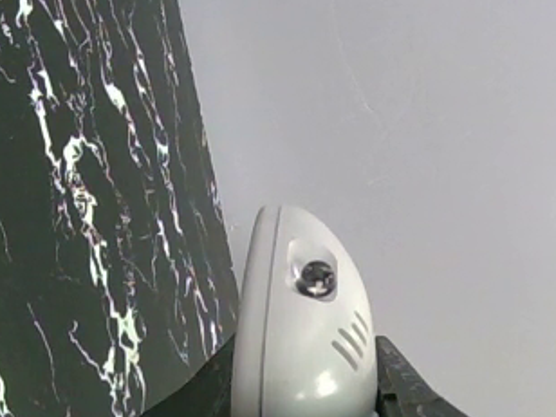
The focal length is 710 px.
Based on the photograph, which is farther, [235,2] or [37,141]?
[235,2]

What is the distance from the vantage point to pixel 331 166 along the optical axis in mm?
707

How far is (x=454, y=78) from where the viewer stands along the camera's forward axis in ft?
2.199

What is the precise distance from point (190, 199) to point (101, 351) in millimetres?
207

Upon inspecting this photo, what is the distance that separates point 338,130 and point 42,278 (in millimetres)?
402

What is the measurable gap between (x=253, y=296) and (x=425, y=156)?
0.616 meters

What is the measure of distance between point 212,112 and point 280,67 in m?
0.080

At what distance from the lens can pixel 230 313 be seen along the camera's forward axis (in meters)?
0.652

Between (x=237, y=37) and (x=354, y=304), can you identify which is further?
(x=237, y=37)

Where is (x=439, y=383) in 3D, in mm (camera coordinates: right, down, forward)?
(175, 190, 742)

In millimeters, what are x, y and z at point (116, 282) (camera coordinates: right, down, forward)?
(-98, 46, 434)

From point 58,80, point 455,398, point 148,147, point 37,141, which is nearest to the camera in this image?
point 37,141

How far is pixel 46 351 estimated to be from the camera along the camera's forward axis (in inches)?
13.69

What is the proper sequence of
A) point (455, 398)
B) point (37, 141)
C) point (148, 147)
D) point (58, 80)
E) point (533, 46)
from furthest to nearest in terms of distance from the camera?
point (455, 398), point (533, 46), point (148, 147), point (58, 80), point (37, 141)

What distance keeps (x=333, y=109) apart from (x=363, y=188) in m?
0.084

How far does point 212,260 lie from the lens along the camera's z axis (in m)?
0.625

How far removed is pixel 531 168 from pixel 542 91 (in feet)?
0.243

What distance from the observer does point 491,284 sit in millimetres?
708

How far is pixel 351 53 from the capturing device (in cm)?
68.0

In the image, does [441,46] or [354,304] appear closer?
[354,304]

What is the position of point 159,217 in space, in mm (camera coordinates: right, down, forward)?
(-86, 7, 520)

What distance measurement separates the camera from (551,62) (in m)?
0.653

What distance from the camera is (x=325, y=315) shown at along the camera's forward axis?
0.093 metres
